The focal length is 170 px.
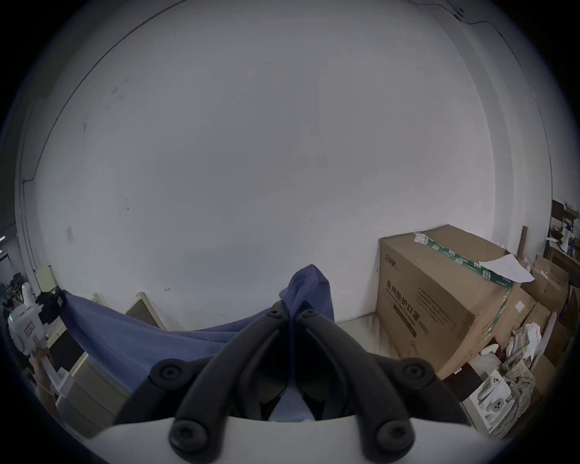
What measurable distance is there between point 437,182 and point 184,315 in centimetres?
177.4

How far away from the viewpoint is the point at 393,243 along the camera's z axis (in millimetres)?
732

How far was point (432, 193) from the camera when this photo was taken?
2.428 ft

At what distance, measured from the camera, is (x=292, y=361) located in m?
0.086

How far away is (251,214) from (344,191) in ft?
1.420

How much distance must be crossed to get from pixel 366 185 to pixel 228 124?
680mm

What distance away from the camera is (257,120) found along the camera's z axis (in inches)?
24.86

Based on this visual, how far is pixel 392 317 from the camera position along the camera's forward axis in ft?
2.288

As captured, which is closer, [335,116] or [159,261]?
[335,116]

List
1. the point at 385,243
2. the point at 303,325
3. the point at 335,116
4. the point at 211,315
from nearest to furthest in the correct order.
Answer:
the point at 303,325, the point at 335,116, the point at 385,243, the point at 211,315

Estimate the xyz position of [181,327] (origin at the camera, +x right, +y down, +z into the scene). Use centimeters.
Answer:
(-77.4, 67.9, 94.1)

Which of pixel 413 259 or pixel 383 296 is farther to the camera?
pixel 383 296

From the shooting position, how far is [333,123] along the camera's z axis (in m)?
0.644

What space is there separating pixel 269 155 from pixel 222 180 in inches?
9.15

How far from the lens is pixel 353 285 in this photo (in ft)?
2.862

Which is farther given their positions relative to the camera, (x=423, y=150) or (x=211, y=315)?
(x=211, y=315)

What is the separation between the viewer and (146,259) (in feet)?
2.588

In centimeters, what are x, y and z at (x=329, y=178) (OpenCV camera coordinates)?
(17.3, -23.4, 71.6)

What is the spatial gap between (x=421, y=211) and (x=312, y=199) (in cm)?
63.5

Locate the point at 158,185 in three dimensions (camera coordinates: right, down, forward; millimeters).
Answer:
(-666, -237, 681)

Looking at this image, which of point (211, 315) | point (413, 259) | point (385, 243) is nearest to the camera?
point (413, 259)

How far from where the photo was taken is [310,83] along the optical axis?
0.584 m

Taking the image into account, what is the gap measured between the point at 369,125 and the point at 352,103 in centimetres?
12.9
